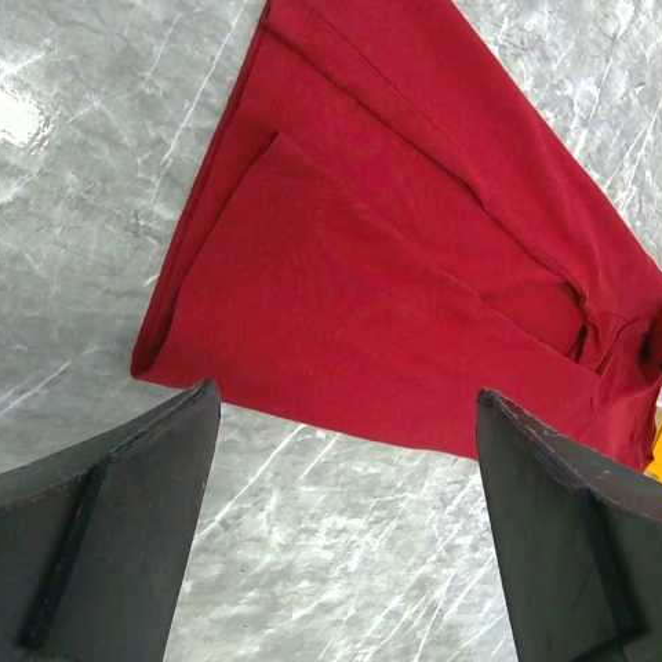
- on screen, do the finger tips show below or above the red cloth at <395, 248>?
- In the camera image, the finger tips are below the red cloth at <395, 248>.
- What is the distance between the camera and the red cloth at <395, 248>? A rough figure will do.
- Depth: 34 cm.
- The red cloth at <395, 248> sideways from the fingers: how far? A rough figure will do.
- Best guess: 2 cm right.
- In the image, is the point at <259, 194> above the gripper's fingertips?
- Yes.
